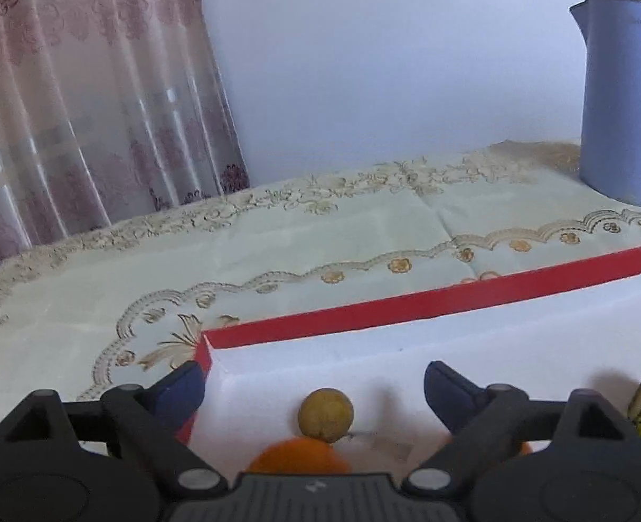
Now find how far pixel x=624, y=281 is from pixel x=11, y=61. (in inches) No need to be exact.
approx. 43 in
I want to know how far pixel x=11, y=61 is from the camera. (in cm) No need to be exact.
approx. 59 cm
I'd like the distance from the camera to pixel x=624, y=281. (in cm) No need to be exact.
approx. 21 cm
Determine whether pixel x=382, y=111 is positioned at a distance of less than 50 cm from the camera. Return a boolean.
false
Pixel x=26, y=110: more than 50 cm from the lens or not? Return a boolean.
true
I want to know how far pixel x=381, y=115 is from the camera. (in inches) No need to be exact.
approx. 41 in
